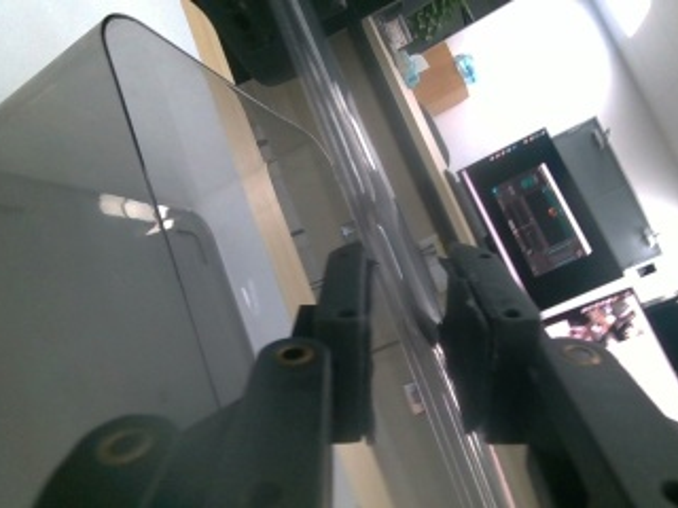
How far is the point at (49, 276) from where the picture was taken (m)?
Answer: The camera is 0.14 m from the point at (49, 276).
What depth does the camera see the point at (630, 75) at (m)?
Answer: About 3.71 m from the camera.
Next, the distance between the point at (331, 337) and the point at (630, 75). Report lengths in m.
Answer: Around 4.66 m.
